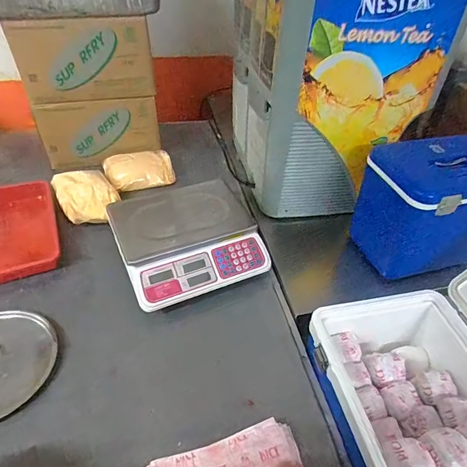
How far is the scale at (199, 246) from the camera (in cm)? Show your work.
Opposite edges: (123, 263), (252, 217)
Actual span ≈ 33.9 cm
Apparent span = sqrt((252 - 123)^2 + (263 - 217)^2) = 137 px
Focal length ≈ 380 px
Distance from the camera = focal length * actual span / apparent span = 380 * 33.9 / 137 = 94.0 cm
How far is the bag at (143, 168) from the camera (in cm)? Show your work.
Opposite edges: (104, 174), (173, 167)
Actual span ≈ 22.2 cm
Apparent span = sqrt((173 - 104)^2 + (174 - 167)^2) = 69 px
Distance from the camera = focal length * actual span / apparent span = 380 * 22.2 / 69 = 122.3 cm
